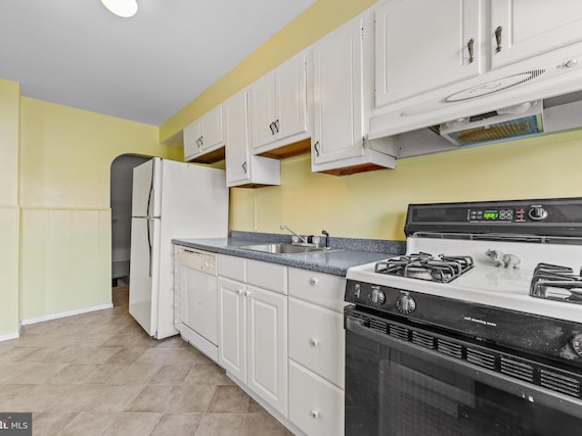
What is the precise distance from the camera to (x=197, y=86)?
3.01 meters

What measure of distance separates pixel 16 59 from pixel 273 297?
10.2 feet

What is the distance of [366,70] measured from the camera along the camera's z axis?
1441mm

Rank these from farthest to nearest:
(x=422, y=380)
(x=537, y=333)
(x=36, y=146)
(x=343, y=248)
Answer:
(x=36, y=146) → (x=343, y=248) → (x=422, y=380) → (x=537, y=333)

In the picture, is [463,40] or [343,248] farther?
[343,248]

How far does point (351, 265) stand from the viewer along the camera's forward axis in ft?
4.00

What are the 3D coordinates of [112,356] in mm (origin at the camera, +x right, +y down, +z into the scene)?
(-1502, 1165, 2293)

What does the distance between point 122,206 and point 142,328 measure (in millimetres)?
2842

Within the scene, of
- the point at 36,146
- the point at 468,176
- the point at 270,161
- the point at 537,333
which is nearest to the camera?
the point at 537,333

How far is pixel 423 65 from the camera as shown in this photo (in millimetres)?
1214

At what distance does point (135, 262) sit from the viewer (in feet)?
9.63

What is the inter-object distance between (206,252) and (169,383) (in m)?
0.93

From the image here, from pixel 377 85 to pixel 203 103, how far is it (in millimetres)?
2380

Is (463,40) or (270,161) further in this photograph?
(270,161)

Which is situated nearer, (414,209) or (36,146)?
(414,209)

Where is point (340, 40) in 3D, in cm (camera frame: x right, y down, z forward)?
(28, -101, 156)

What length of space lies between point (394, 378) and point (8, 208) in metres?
3.64

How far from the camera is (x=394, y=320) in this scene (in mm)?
946

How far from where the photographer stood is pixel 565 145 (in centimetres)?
113

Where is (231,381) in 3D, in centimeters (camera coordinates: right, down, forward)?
(-42, 116, 194)

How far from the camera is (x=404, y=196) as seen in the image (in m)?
1.62

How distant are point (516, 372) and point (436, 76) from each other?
1105 mm

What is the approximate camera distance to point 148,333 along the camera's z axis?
2.58 m
